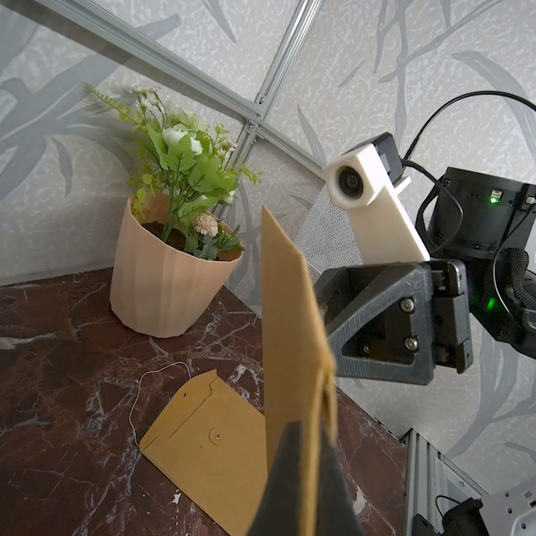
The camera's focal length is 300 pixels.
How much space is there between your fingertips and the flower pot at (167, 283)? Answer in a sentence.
Measured at the fingertips, my distance to the flower pot is 43.0 centimetres.
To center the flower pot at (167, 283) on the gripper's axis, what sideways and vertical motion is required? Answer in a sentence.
The in-plane displacement from the gripper axis to the flower pot at (167, 283) amounts to 21.6 centimetres to the left and 14.5 centimetres down.
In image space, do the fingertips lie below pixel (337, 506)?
No.
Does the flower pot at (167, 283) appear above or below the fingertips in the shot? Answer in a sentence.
The flower pot at (167, 283) appears above the fingertips in the shot.
